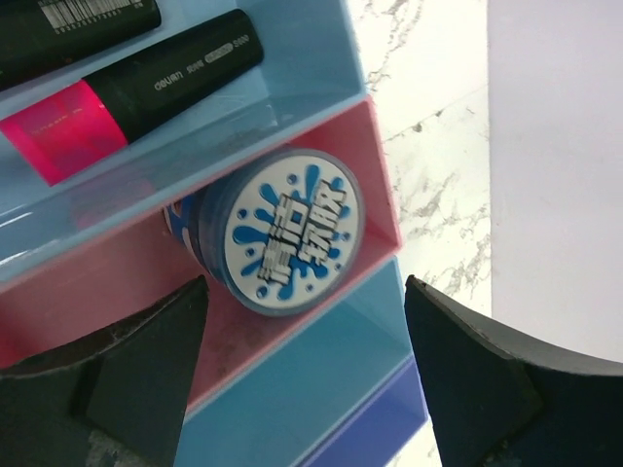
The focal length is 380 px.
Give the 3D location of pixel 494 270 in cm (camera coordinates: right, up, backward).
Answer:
(19.6, -3.9, -40.3)

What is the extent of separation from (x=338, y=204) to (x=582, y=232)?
26.3 cm

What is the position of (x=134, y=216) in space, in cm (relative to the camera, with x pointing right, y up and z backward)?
(-4.9, 0.5, -10.6)

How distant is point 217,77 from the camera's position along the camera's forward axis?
0.531 feet

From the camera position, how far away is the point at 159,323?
0.331 feet

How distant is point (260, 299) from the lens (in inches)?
5.50

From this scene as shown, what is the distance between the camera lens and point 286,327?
15.5 cm

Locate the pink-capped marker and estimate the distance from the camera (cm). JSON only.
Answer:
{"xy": [175, 68], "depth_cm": 15.0}

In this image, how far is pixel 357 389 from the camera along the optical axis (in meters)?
0.21

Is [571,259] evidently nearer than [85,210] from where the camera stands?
No

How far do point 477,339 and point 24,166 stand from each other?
16.5 cm

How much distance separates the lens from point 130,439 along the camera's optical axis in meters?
0.09

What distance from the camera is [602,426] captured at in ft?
0.17

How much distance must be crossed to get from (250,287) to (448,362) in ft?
0.23

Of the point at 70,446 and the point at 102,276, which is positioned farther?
the point at 102,276

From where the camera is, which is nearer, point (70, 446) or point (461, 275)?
point (70, 446)

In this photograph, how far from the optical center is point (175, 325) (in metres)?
0.11

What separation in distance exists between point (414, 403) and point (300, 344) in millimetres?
87
